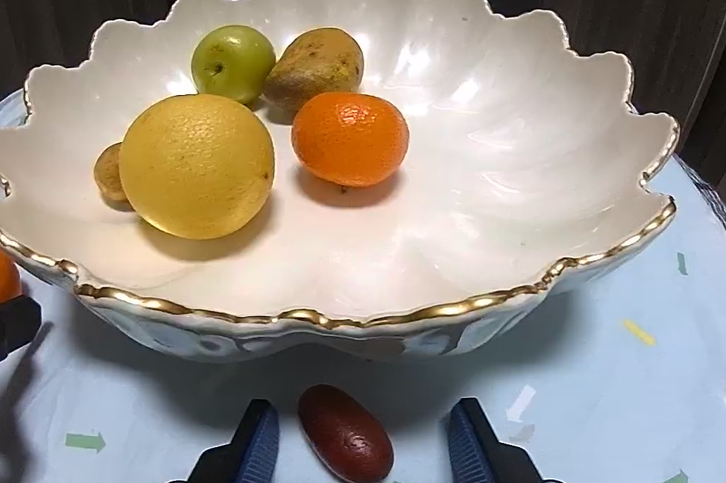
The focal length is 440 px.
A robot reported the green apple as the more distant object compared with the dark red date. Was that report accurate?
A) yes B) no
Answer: A
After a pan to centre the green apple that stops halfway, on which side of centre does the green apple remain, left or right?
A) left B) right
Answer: A
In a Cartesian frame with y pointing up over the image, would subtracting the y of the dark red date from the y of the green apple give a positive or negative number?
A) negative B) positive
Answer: B
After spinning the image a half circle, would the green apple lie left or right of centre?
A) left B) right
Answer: B
